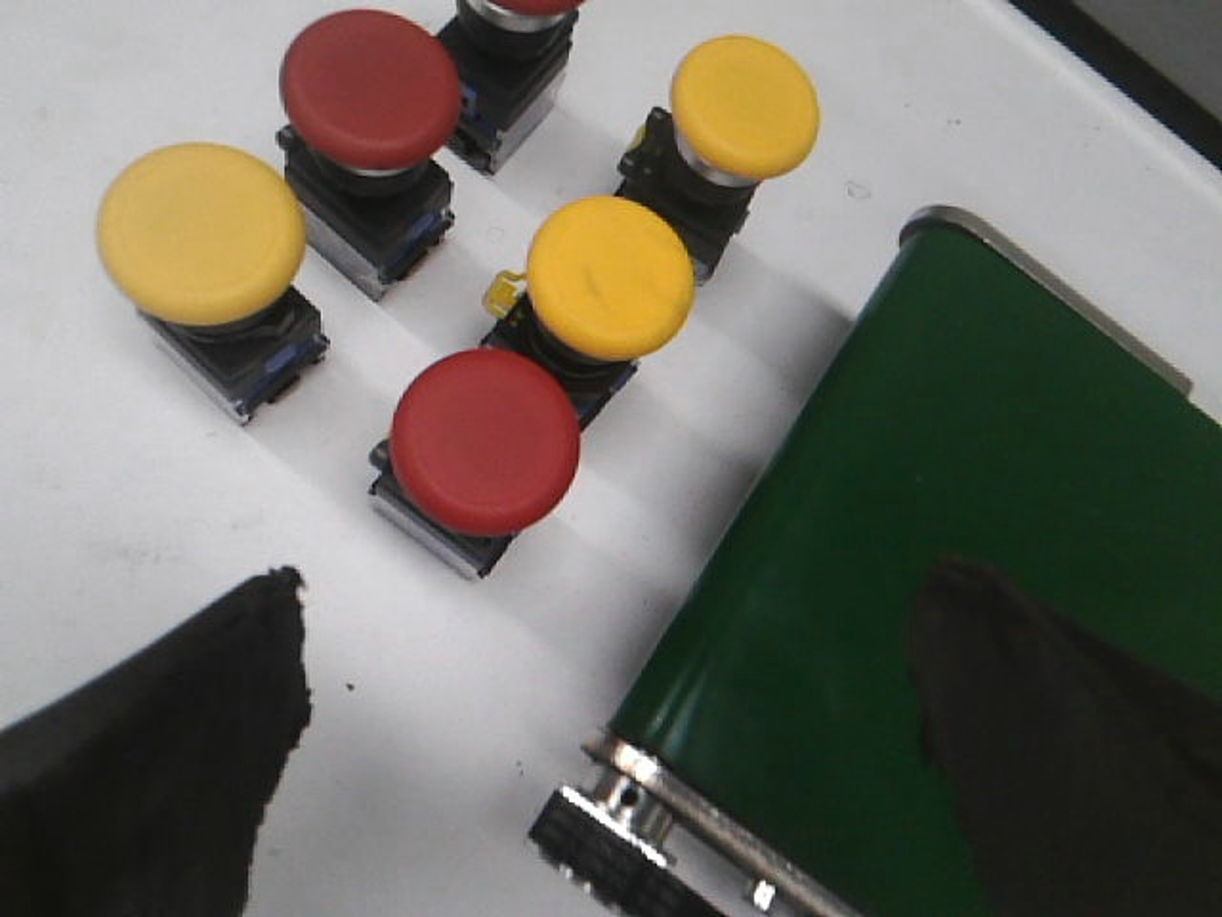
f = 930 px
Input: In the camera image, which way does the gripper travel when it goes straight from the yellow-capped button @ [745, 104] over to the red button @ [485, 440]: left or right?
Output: left
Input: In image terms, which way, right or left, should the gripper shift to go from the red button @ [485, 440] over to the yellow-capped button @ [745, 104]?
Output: right
